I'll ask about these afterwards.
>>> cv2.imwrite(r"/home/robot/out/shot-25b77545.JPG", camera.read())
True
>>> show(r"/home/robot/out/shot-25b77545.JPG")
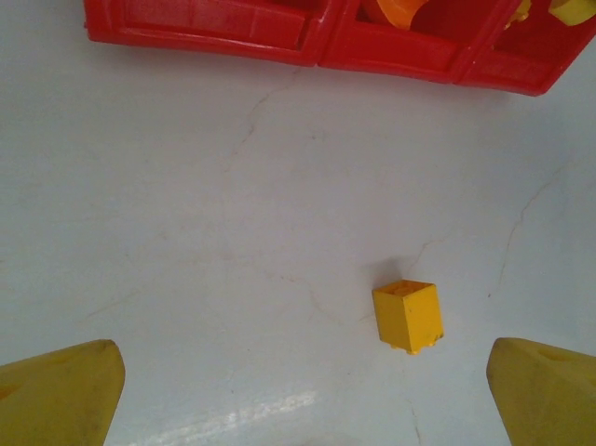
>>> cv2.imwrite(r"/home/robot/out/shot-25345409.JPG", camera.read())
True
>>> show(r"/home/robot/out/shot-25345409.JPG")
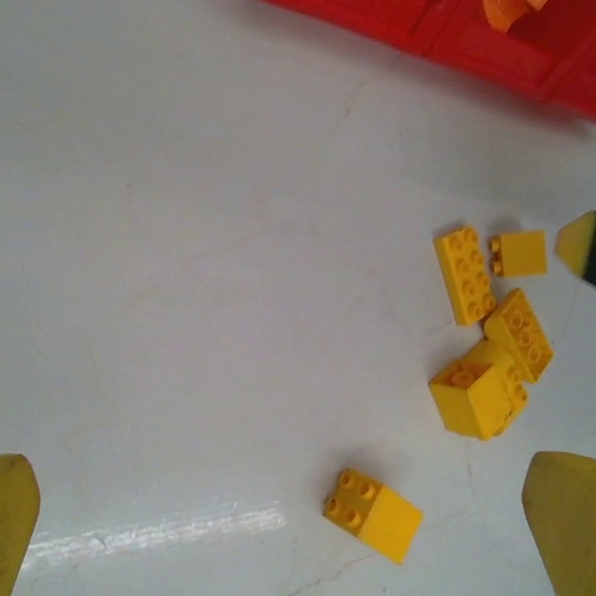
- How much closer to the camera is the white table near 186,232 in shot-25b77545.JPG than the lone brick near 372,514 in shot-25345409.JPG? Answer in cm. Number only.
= 5.3
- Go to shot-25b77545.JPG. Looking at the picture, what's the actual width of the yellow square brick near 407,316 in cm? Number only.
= 4.5
